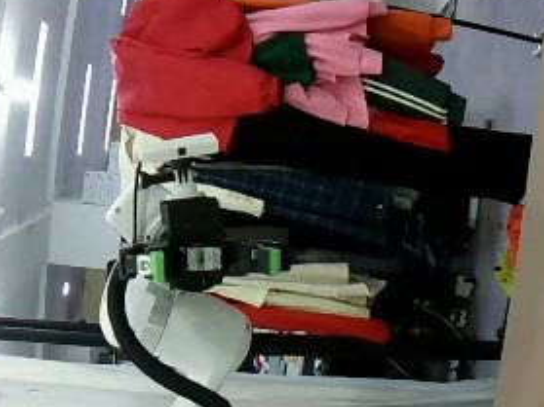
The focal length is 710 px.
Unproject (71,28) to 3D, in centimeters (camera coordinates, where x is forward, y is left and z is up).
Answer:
(527.1, 156.0, 137.5)

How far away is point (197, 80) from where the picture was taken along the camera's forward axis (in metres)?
1.806

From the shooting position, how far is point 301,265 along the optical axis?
199.5cm

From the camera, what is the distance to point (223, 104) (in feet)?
5.920

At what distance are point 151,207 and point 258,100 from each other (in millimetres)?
1138

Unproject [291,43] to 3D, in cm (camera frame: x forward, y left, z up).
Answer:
(179.6, -4.9, 41.2)

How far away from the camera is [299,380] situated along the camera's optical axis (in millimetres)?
2368

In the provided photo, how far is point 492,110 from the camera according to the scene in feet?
9.651

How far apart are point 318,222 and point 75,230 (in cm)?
421.9

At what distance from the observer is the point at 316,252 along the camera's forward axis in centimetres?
199.8

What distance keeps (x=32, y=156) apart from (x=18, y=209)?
0.392m

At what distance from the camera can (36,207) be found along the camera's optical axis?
5230 millimetres

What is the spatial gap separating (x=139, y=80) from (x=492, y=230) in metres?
1.743

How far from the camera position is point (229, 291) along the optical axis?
6.507 feet

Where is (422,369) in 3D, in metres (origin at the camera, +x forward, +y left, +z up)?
(2.731, -0.598, -0.657)

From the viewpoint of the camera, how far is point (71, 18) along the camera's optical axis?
5.268m
